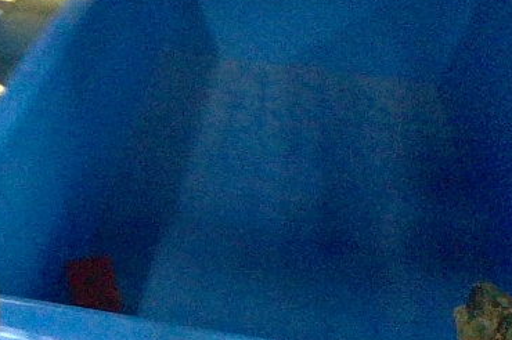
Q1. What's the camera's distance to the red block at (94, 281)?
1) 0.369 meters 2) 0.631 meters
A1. 1) 0.369 meters

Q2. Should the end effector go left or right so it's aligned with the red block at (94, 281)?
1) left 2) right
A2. 1) left

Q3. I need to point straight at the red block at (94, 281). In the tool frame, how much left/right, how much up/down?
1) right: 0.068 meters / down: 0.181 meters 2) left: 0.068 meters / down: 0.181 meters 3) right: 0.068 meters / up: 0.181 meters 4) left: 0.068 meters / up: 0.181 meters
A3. 2) left: 0.068 meters / down: 0.181 meters

